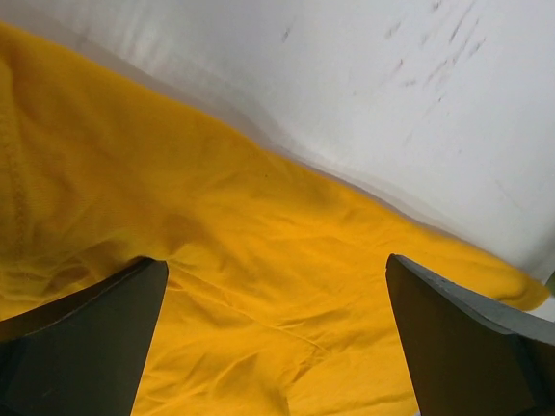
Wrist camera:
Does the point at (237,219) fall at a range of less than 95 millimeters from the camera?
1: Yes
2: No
2
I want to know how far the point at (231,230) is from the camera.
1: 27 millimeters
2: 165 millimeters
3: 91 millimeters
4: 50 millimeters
2
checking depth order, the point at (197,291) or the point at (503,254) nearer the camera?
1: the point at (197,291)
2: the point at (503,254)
1
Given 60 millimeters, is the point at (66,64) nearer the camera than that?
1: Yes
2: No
2
